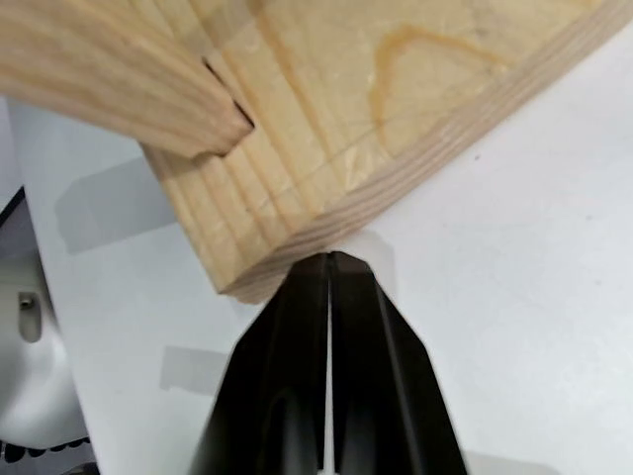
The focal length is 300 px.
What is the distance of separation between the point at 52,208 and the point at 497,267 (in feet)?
0.79

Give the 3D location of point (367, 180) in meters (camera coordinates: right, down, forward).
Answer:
(0.011, -0.018, 0.077)

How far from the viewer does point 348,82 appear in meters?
0.08

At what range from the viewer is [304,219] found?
0.262 ft

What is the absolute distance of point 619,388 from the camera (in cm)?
8.6

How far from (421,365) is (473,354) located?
0.05 metres

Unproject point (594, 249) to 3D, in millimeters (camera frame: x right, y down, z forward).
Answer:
(84, 0, 92)

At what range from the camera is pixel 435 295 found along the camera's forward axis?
0.345 ft

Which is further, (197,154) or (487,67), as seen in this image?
(197,154)

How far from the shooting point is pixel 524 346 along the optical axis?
0.311 ft

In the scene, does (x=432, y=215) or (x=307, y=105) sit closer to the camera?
(x=307, y=105)

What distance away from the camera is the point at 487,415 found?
96mm

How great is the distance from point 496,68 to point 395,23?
2.6 centimetres

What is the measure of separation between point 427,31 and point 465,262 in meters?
0.07

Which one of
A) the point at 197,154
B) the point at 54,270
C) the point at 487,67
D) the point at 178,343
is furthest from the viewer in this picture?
the point at 54,270

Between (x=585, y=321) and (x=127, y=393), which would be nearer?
(x=585, y=321)

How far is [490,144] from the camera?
0.345 feet

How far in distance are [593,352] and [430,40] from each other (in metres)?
0.10

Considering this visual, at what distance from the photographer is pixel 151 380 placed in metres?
0.14

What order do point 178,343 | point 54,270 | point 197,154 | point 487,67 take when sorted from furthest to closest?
1. point 54,270
2. point 178,343
3. point 197,154
4. point 487,67

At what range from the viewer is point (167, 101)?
0.209 feet

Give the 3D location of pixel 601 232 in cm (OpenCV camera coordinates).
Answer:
(8.6, -0.6, 9.2)

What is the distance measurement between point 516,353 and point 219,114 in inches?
4.39
